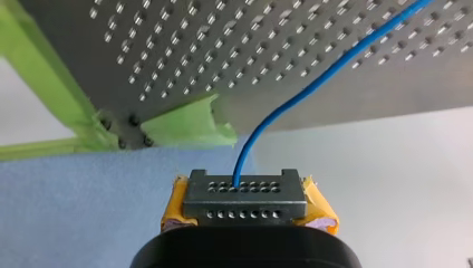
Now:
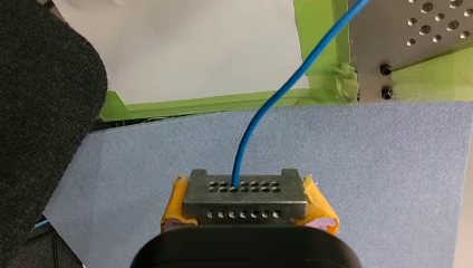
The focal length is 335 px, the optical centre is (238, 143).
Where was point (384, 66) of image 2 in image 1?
[132, 117]
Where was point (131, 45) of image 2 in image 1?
out of view
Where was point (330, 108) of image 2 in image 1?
[117, 152]
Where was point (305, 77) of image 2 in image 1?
[66, 128]
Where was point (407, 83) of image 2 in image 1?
[158, 132]
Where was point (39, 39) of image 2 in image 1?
out of view
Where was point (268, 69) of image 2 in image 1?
[23, 121]
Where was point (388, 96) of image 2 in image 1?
[149, 144]
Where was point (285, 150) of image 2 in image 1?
[85, 195]
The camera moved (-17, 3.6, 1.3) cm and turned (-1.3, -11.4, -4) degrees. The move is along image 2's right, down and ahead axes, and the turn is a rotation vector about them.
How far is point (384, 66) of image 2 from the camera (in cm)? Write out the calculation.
In image 1: (132, 117)
Lens distortion: small
Without the rotation = (132, 117) rotated by (1.3, 11.4, 4) degrees = (204, 106)
Shift in x = 204 - 384 = -180 px
Pixels from centre = 204 - 238 = -34 px
Depth = (focal length * move right - pixels from centre * move ahead) / shift = (335 * (-17) - (-34) * 1.3) / (-180) = (-5695 - (-44.2)) / (-180) = -5650.8 / (-180) = 31.4 cm
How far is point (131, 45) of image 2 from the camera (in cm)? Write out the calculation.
In image 1: out of view, so can't triangulate
Depth by eye ≈ 37.2 cm
